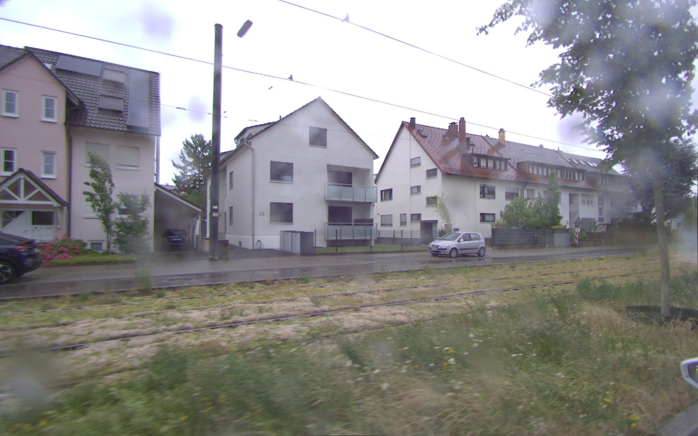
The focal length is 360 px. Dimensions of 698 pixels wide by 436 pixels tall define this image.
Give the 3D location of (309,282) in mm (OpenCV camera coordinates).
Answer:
(-1227, 1708, 10360)

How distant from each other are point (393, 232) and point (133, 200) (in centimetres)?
2528

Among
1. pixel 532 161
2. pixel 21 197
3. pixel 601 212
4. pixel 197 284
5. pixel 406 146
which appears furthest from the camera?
pixel 601 212

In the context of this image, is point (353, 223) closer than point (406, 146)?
Yes

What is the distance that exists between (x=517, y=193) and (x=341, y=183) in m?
20.4

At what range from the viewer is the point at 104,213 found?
1670 centimetres

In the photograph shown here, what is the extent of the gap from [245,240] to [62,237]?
34.3 feet

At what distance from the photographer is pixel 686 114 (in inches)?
192

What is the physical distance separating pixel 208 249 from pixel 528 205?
26.4 meters

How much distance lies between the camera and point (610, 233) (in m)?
44.1

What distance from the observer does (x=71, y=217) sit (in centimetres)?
1901

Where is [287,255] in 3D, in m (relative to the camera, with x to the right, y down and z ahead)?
(-3.49, 1.81, 19.58)

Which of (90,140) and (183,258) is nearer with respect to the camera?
(183,258)

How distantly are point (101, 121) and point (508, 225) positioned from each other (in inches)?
1159

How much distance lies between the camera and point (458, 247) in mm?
20953

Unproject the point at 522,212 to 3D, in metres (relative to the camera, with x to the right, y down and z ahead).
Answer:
(14.80, -0.67, 30.96)

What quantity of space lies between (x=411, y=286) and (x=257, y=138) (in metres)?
18.4

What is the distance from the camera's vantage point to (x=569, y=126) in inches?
223

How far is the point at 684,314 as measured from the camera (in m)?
5.23

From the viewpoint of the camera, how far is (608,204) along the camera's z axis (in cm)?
4743

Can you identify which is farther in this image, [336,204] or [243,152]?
[336,204]

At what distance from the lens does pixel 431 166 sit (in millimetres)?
33672

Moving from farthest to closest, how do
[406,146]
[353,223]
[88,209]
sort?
[406,146] > [353,223] > [88,209]
